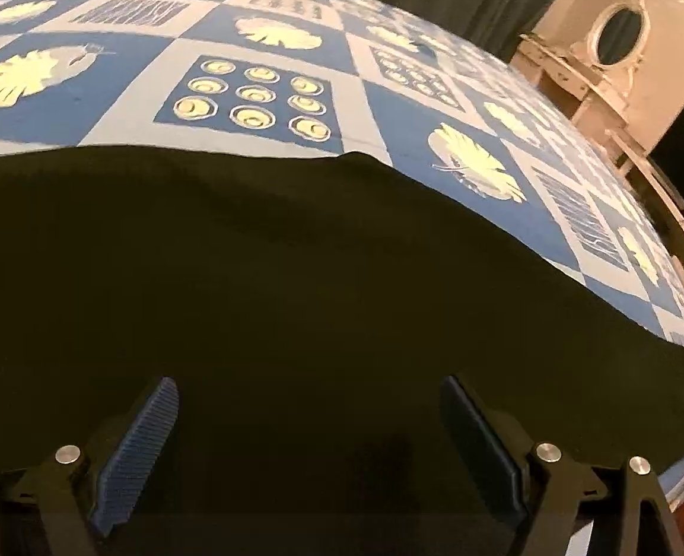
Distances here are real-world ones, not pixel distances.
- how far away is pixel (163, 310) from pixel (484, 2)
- approximately 341.8 cm
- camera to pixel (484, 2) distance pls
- approximately 223.6 cm
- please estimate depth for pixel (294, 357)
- approximately 13.9 cm
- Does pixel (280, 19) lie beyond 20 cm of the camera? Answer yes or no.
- yes
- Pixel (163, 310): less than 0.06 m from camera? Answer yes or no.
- no
